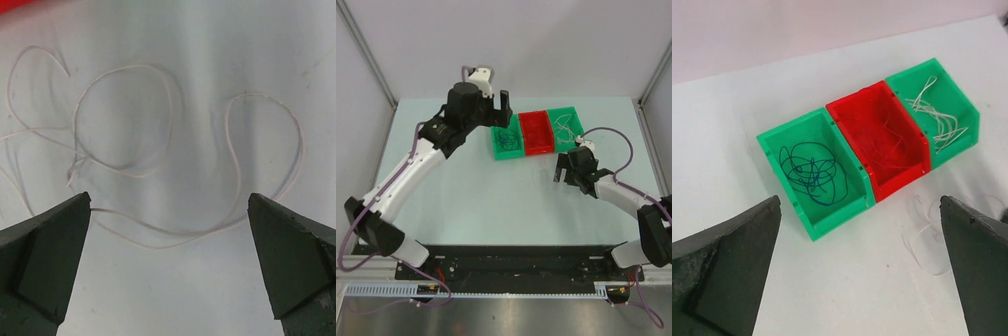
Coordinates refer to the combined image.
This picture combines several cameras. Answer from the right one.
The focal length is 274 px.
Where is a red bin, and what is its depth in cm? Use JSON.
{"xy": [846, 107], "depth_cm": 47.5}
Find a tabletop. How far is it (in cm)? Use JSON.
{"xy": [706, 140], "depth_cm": 48.2}
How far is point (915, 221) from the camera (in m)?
0.491
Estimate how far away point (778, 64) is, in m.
0.556
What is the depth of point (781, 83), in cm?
54.3
